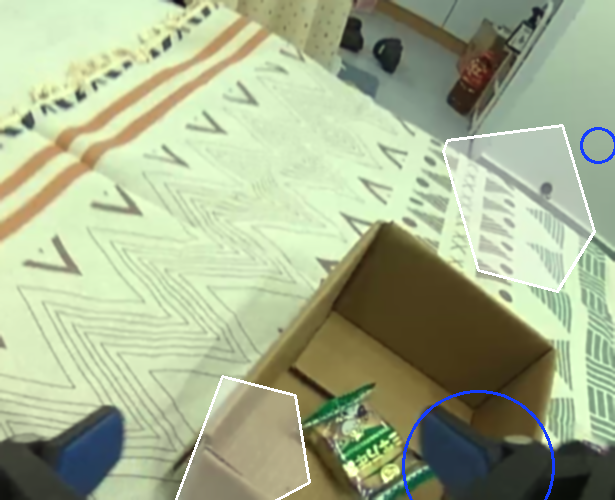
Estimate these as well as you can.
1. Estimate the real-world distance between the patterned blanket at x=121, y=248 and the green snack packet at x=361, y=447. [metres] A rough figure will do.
0.23 m
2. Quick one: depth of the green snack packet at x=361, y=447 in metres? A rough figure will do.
0.28 m
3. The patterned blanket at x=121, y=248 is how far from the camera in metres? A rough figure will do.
0.36 m
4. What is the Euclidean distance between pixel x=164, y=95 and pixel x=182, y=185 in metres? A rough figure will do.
0.16 m
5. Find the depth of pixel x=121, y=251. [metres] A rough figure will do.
0.36 m
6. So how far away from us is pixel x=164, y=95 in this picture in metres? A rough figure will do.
0.52 m
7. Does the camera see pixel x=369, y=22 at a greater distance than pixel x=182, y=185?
yes
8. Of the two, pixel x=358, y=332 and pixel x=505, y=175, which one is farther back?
pixel x=505, y=175
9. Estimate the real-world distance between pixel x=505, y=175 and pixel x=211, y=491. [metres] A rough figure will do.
1.63 m
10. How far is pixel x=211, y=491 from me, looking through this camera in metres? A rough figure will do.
0.20 m
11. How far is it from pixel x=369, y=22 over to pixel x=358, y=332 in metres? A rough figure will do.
2.29 m
